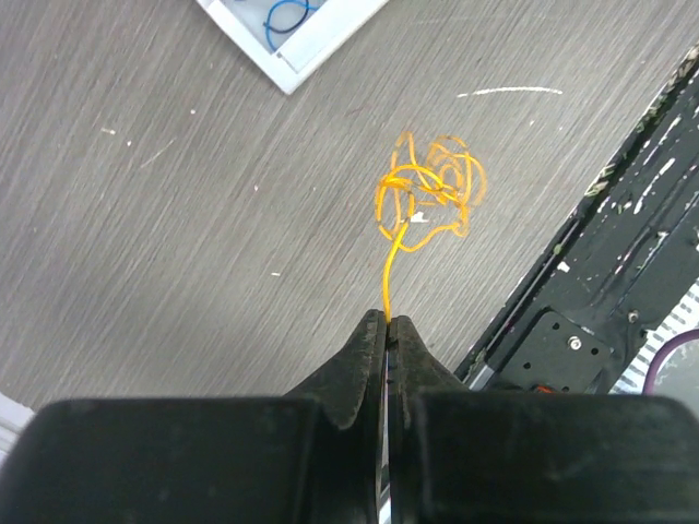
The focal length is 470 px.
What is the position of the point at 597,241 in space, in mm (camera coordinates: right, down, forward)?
(199, -16, 361)

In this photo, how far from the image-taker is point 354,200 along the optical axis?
37.2 centimetres

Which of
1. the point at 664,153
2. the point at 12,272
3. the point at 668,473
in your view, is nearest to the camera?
the point at 668,473

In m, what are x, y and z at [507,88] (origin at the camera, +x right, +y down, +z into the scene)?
(0.119, -0.130, 0.346)

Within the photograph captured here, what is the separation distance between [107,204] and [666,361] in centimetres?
47.3

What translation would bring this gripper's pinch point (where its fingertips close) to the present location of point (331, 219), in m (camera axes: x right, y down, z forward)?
(-0.025, -0.052, 0.227)

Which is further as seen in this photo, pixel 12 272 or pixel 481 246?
pixel 12 272

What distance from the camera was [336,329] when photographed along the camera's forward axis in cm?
39.2

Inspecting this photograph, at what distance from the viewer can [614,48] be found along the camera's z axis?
33.5 cm

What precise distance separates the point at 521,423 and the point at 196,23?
395mm

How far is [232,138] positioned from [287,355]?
0.588 ft

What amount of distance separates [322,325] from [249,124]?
0.550 ft

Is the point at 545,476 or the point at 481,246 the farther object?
the point at 481,246

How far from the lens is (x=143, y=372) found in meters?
0.412

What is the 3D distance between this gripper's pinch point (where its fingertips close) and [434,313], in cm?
24.3

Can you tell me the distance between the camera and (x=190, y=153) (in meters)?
0.375

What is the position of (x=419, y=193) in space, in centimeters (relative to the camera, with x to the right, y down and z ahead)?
(5.6, -5.3, 36.6)

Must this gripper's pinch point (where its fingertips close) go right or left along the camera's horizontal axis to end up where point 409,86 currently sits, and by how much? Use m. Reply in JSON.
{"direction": "right", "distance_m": 0.034}

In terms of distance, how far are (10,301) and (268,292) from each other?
0.212 m

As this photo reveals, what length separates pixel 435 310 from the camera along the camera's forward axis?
1.255ft

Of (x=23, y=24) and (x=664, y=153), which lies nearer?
(x=664, y=153)

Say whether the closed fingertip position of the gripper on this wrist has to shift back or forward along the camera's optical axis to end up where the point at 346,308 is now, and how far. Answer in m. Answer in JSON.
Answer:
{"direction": "forward", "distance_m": 0.239}

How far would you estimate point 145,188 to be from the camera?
0.383 meters

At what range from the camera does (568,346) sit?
373 millimetres

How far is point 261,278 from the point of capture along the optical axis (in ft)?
1.276

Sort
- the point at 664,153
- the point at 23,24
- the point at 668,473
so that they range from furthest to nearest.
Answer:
the point at 23,24 → the point at 664,153 → the point at 668,473

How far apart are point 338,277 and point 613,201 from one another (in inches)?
8.92
